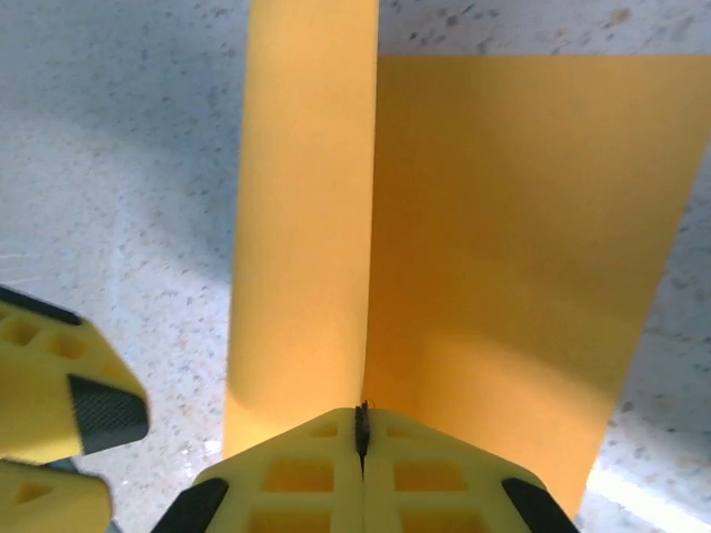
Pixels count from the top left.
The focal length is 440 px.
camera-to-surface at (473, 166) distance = 0.116 m
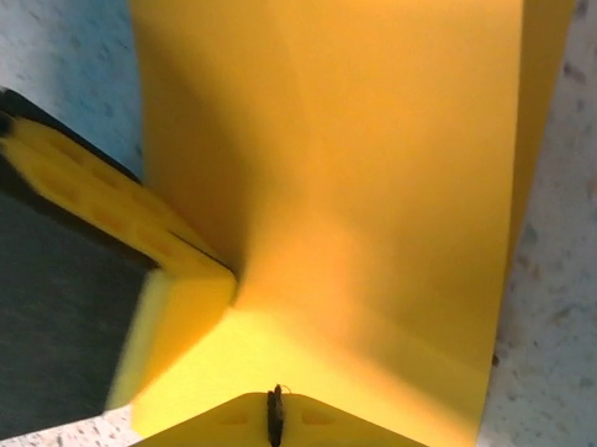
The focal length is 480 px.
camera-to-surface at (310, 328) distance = 0.117 m
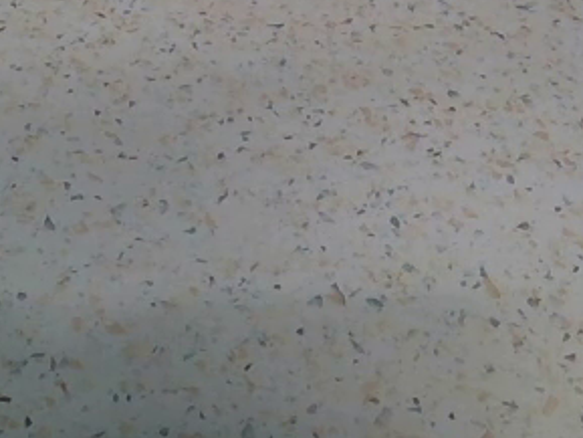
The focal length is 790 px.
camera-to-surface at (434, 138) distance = 0.234 m
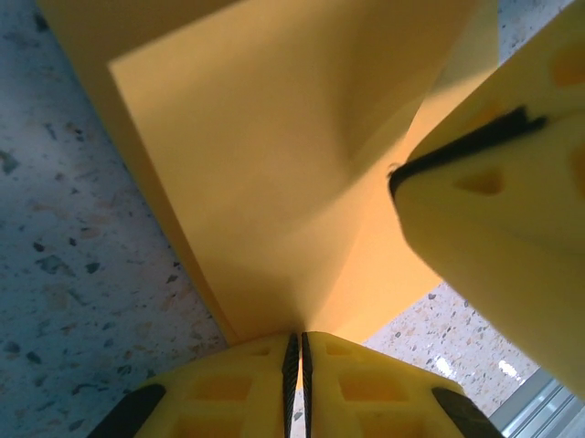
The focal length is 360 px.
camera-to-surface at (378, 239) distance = 0.095 m
